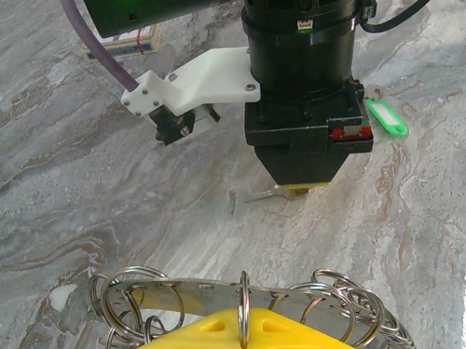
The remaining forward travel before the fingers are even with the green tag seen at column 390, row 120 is 0.238m.
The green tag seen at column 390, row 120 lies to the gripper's right.
